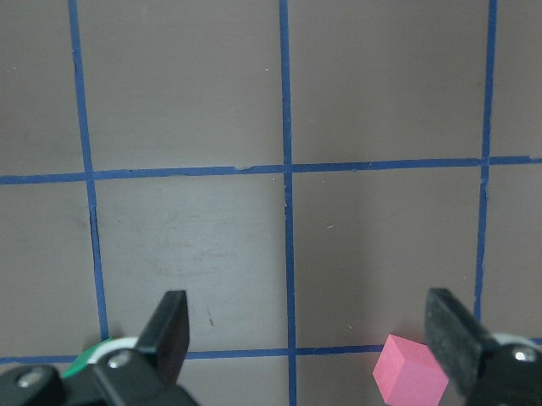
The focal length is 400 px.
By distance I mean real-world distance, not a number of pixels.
The straight-line distance between the spot at 451,178 and the spot at 296,326 is 265mm.
The estimated distance from the spot at 168,250 to the spot at 284,342 is 188mm.
The depth of the spot at 451,178 is 478mm.
The spot at 472,93 and the spot at 176,346 are 458mm apart.
From the lens, the spot at 284,342 is about 507mm away.
The spot at 168,250 is at a depth of 487mm.
The offset in depth of the spot at 296,326 relative to the spot at 176,346 is 376mm.
The camera's distance to the spot at 472,93 comes out to 463mm.
